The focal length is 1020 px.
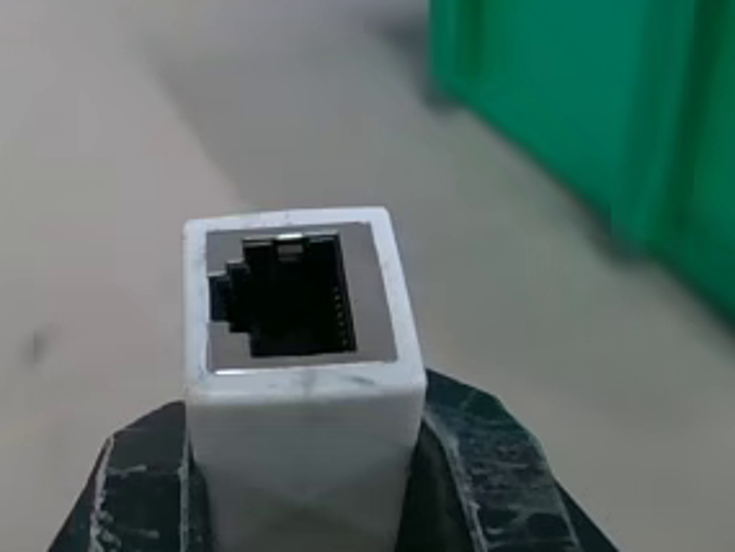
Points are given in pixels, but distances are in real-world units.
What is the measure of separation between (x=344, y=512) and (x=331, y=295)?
0.019 metres

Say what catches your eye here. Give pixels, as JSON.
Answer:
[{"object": "white coupler", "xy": [305, 349]}]

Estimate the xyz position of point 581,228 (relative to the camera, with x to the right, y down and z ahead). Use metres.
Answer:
(0.049, -0.011, 0.252)

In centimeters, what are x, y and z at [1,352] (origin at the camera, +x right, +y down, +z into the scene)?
(-8.0, 1.6, 21.6)

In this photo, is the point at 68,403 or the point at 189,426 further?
the point at 68,403

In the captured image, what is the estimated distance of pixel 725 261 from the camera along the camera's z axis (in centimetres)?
21.4

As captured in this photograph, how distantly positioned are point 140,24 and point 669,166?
8.92 inches

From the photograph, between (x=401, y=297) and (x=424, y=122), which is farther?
(x=424, y=122)

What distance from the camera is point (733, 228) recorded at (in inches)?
8.14

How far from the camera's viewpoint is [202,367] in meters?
0.077

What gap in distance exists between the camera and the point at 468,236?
0.251 metres

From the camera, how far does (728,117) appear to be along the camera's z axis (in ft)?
0.647

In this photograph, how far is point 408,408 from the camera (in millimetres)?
77

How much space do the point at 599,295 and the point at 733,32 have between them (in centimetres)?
6.2

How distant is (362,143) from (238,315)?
0.208m

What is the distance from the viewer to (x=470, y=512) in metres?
0.071

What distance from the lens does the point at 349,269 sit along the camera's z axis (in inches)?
3.40

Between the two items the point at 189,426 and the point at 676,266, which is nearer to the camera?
the point at 189,426
